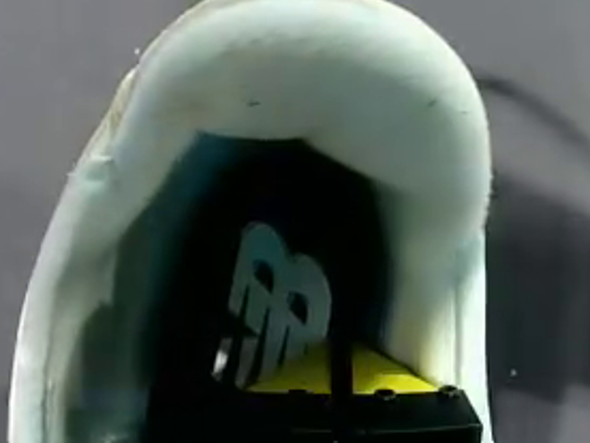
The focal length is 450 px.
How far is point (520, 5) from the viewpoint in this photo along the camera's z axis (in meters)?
0.192

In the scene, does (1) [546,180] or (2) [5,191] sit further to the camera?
(1) [546,180]

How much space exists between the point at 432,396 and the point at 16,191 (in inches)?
5.81

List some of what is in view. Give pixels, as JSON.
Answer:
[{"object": "insole", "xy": [272, 279]}]

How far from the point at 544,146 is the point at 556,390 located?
4.54 inches

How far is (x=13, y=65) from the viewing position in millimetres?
144

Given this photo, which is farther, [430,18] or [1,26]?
[430,18]

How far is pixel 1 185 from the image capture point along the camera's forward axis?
140 mm

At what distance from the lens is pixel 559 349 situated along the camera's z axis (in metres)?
0.175

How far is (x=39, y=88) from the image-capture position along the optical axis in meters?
0.145

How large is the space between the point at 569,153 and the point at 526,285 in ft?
0.231

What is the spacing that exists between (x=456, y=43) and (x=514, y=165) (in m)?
0.061

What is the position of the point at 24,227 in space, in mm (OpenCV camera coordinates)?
(-97, 4, 140)

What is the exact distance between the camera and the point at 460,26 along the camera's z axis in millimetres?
182

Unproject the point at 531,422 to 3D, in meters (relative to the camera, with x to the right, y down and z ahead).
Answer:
(0.103, 0.094, 0.168)

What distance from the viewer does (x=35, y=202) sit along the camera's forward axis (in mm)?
142

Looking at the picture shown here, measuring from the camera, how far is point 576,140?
18.9 cm

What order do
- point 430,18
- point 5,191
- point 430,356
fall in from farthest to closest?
point 430,18
point 5,191
point 430,356
